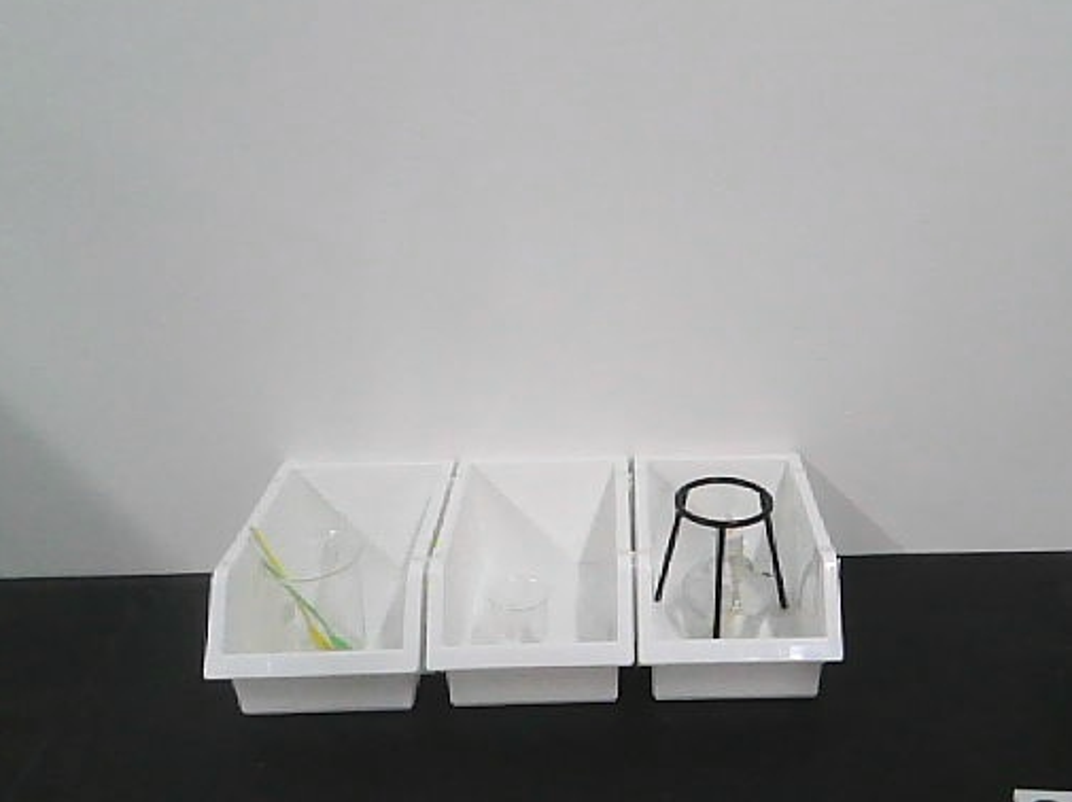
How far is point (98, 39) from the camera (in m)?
0.798
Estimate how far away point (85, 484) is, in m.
0.951
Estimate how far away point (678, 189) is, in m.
0.865
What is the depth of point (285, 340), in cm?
90.6
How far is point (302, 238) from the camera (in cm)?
87.5
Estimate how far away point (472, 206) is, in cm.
86.3
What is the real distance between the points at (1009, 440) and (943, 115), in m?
0.304
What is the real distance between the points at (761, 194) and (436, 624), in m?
0.436
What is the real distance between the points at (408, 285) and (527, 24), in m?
0.232
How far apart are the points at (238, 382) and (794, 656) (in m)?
0.538
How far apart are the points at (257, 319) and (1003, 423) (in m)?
0.674
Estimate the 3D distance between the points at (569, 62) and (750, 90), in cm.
14.5
